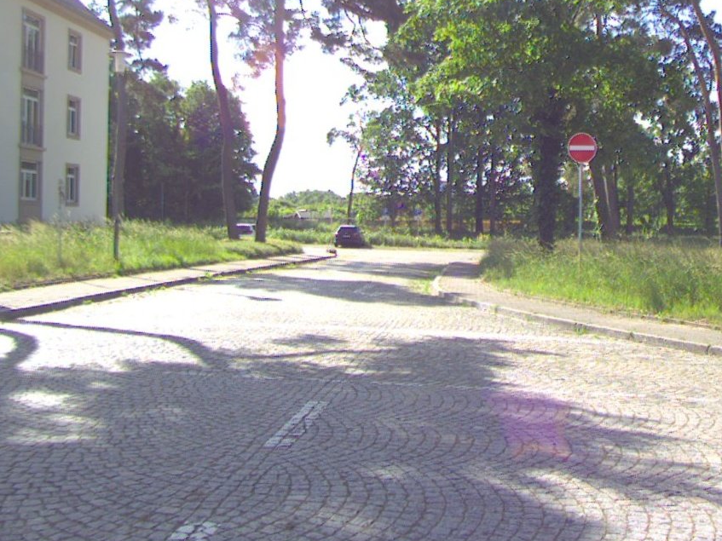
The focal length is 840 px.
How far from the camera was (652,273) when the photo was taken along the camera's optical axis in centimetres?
1469

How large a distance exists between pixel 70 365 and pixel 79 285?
868 cm

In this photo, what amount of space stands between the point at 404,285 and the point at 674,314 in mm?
7696

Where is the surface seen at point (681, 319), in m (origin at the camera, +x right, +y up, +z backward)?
(4.97, -0.74, -12.67)

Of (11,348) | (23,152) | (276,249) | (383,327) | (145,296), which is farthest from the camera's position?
(23,152)

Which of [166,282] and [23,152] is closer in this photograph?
[166,282]

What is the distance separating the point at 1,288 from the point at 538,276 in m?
10.4

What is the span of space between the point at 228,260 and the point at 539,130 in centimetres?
1086

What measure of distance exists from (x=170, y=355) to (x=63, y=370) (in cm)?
120

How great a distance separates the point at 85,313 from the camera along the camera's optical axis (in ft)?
42.7

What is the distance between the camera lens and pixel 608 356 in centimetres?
959

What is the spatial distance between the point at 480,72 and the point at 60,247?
10713 millimetres

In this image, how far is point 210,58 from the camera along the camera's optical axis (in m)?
45.1

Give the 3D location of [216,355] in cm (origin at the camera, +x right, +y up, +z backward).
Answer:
(-152, -86, -911)

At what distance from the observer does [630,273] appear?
49.9 ft

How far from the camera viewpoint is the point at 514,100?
21842 millimetres

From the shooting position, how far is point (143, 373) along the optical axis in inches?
314

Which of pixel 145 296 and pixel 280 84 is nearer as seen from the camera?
pixel 145 296

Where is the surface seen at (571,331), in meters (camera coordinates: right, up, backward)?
(3.09, -0.86, -12.12)

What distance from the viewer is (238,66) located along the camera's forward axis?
144ft

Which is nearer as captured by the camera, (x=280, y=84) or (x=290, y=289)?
(x=290, y=289)

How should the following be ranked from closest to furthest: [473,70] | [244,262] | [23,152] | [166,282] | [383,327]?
[383,327] → [166,282] → [473,70] → [244,262] → [23,152]

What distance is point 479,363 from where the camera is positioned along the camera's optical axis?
357 inches
